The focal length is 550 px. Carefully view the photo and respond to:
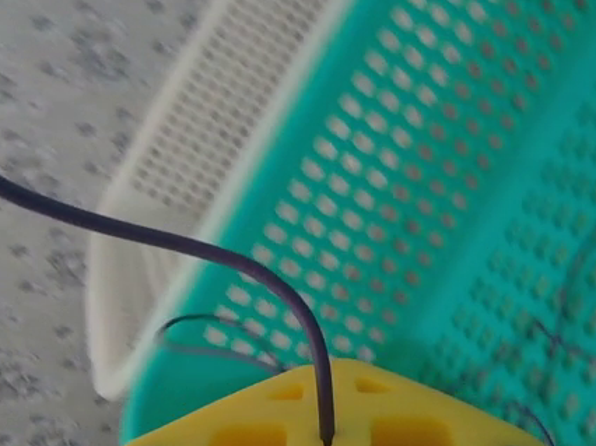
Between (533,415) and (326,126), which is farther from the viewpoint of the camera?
(326,126)

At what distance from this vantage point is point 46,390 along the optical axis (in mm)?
518

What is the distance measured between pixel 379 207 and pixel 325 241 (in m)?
0.029

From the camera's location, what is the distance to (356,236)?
24.5 centimetres

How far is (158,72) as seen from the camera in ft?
1.497

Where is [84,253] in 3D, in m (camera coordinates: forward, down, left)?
(0.487, 0.026, 0.186)

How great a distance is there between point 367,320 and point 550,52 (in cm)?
15.0

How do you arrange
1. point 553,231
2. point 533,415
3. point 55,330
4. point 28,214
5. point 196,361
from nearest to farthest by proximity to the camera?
1. point 533,415
2. point 553,231
3. point 196,361
4. point 28,214
5. point 55,330

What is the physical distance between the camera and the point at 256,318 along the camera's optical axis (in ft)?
0.805

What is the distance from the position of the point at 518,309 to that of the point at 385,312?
0.062 m

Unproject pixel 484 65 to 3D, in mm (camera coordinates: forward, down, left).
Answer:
(234, -70, -83)

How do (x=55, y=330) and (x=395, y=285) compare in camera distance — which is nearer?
(x=395, y=285)

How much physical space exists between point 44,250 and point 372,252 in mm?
334

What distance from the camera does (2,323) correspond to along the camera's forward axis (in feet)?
1.579

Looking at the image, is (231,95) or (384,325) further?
(231,95)

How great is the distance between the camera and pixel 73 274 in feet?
1.607

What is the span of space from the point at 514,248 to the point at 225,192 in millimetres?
127

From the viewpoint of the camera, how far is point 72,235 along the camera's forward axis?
477 mm

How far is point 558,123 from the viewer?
0.238 metres

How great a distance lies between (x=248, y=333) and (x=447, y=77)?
0.467 ft

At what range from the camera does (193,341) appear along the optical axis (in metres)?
0.241

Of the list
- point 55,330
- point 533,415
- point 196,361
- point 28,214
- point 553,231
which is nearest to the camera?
point 533,415

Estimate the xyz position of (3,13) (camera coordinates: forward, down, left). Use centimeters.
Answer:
(40.1, -15.6, 21.8)
